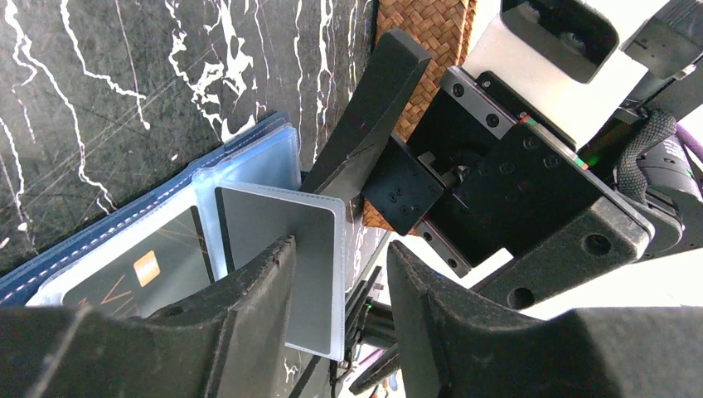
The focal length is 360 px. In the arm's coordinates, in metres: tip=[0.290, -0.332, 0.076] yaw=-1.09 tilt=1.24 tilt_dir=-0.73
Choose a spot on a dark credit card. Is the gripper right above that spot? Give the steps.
Dark credit card: at (142, 274)
Where the gripper would land: (212, 215)
Error right in the image ≈ -0.048 m
Error up in the image ≈ 0.008 m, ignoring height (the point only appears below the landing spot because of the viewpoint)
Image right, in the arm's axes = (cos(yaw), sin(yaw)) = (cos(-1.09), sin(-1.09)) = (0.462, -0.887)
Image up, in the arm's axes = (-sin(yaw), cos(yaw)) = (0.887, 0.462)
Move = error right * image right + error up * image up = -0.048 * (0.462, -0.887) + 0.008 * (0.887, 0.462) = (-0.015, 0.046) m
Target = tip + move = (0.290, -0.332) + (-0.015, 0.046) = (0.275, -0.286) m
Distance to move = sqrt((-0.015)^2 + 0.046^2) = 0.048 m
Lined up (within 0.02 m)? 0.048 >= 0.02, so no
